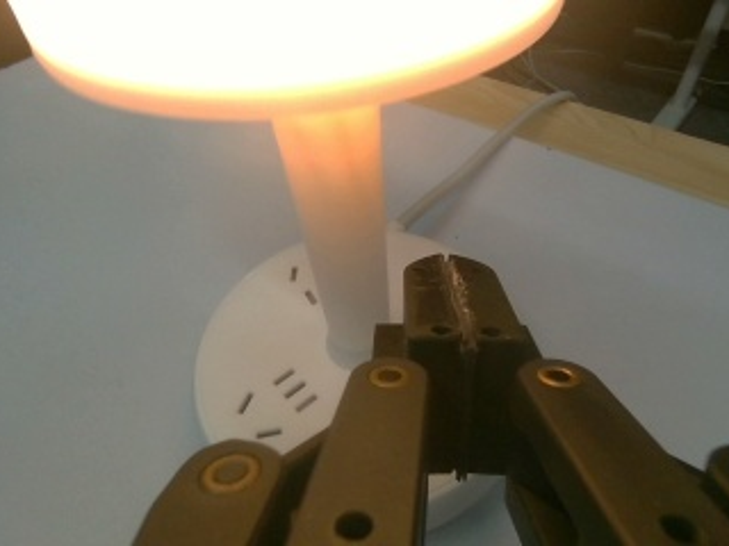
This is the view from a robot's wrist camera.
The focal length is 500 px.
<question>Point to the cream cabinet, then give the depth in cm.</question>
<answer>Not in frame</answer>
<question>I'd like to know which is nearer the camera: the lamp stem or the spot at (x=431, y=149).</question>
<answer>The lamp stem</answer>
